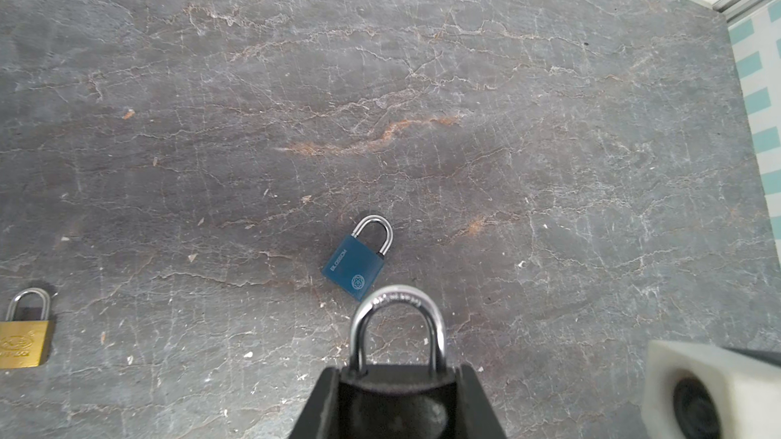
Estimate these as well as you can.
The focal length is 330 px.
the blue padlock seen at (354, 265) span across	4 centimeters
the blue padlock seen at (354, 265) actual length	6 centimeters
